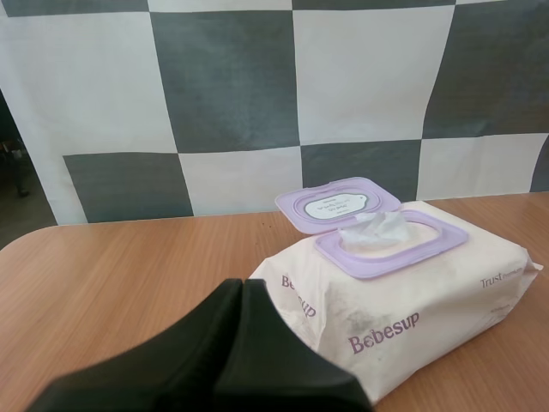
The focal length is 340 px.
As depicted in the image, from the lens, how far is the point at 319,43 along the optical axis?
1.177ft

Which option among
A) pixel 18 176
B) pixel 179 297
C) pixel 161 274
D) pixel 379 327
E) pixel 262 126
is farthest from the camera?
pixel 18 176

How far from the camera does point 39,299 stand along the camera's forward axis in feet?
1.101

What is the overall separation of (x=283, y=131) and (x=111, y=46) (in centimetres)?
21.2

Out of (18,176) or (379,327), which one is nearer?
(379,327)

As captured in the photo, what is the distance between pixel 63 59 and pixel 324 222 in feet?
1.133

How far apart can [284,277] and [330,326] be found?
0.054 metres

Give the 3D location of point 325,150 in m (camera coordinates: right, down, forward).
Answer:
(0.057, -0.069, 0.424)

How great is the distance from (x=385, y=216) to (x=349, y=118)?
18.4cm

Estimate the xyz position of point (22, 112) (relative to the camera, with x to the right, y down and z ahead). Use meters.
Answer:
(-0.318, -0.114, 0.407)

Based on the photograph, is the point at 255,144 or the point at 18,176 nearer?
the point at 255,144

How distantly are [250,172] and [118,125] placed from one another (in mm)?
170

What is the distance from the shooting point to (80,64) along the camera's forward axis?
14.71 inches

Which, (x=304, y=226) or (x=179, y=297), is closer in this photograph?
(x=304, y=226)

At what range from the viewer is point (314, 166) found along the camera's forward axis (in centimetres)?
43.3

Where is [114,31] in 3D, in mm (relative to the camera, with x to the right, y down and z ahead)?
(-179, -187, 355)

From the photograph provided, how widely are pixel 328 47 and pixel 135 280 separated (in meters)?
0.324

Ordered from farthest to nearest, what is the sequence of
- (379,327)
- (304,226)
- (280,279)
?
1. (304,226)
2. (280,279)
3. (379,327)

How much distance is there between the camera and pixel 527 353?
24.8 centimetres

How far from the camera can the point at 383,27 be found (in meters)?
0.344

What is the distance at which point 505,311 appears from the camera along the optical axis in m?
0.263

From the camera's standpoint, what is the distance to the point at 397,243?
0.247m

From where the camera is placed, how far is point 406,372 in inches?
8.40
